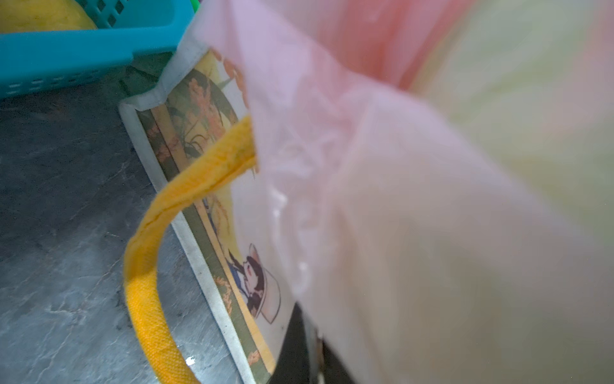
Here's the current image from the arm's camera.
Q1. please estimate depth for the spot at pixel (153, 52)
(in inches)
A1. about 5.2 inches

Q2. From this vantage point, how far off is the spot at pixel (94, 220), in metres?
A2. about 0.169 metres

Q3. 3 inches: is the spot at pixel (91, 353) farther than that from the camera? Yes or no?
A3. yes

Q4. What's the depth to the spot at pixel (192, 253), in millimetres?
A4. about 212 millimetres

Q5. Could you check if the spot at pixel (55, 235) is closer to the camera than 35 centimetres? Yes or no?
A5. yes

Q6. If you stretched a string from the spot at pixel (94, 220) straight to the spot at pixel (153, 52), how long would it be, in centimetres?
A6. about 13.0 centimetres

